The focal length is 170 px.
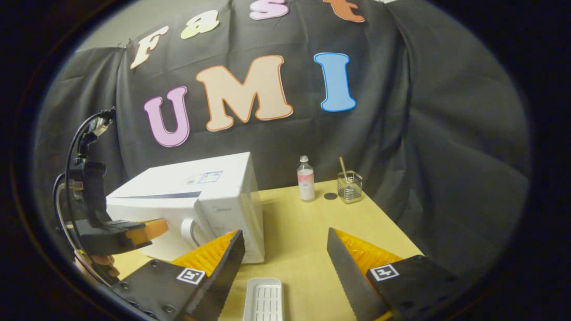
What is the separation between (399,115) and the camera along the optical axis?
0.64 metres

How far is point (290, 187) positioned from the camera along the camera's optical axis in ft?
2.47

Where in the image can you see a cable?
[70,154]

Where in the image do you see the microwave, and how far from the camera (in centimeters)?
(221, 196), 26.1 centimeters

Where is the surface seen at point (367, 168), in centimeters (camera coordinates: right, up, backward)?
(39.4, -4.2, -73.2)

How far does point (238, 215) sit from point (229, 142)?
46.4 cm

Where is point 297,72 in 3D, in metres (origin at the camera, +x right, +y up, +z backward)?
(0.049, 0.390, -0.565)

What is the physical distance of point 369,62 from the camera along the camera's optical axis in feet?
1.79

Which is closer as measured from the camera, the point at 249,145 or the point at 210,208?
the point at 210,208

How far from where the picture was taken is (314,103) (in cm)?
62.0

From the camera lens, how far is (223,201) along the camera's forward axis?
26.0 cm

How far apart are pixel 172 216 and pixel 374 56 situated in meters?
0.96

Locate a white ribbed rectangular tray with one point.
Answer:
[263, 302]

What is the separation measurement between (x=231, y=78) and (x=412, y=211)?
3.869 ft

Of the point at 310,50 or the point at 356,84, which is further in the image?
the point at 356,84

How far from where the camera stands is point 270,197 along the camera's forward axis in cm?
68.6

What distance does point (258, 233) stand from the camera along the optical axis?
36.3 centimetres

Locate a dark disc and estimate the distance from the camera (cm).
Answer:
[330,196], 63.4 cm

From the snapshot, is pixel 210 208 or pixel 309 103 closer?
pixel 210 208

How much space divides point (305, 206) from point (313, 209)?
34mm

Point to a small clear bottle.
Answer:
[306, 178]

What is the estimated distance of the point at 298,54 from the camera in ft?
1.75

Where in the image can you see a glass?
[349,186]
